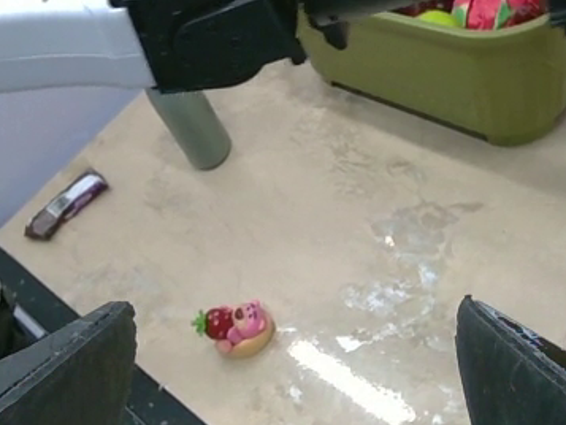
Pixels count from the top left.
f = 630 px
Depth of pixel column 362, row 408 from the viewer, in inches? 21.5 inches
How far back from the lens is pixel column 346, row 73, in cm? 76.7 centimetres
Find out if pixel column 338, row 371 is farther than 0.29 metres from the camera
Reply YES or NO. YES
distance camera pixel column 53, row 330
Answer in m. 0.736 metres
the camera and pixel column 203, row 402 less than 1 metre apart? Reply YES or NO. YES
